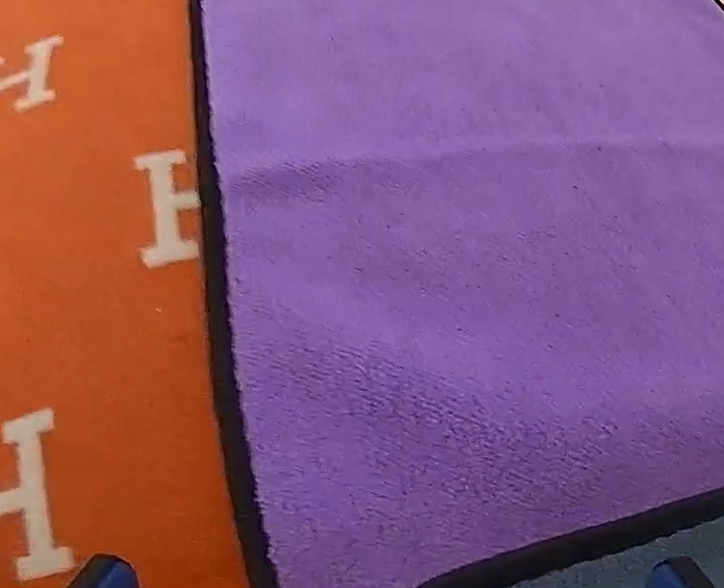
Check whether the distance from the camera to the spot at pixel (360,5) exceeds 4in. Yep
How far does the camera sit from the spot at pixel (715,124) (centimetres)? ~22.7cm
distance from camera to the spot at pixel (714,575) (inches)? ~5.1in
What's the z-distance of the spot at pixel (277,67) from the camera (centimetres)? ~21.3cm
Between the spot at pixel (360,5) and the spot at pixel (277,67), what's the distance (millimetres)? ~53mm
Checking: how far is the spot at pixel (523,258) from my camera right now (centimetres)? ~18.1cm
